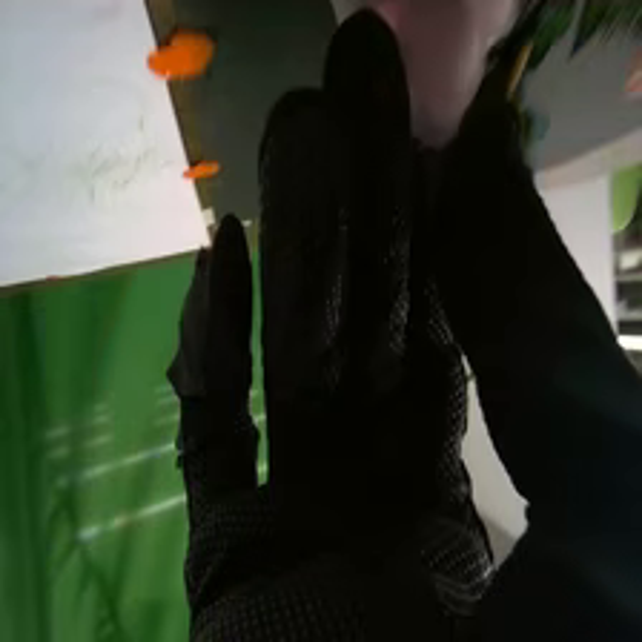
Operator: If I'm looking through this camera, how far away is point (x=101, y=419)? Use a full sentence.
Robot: The distance from the camera to point (x=101, y=419) is 1.2m.
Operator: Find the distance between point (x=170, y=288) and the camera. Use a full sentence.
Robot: The scene depth at point (x=170, y=288) is 1.2m.
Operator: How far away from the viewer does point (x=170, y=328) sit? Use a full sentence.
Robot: The distance from the camera to point (x=170, y=328) comes out to 1.2m.
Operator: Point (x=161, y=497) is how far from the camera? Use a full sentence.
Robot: Point (x=161, y=497) is at a depth of 1.2m.
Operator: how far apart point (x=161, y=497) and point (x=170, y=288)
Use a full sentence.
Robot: Point (x=161, y=497) and point (x=170, y=288) sit about 0.5m from each other.
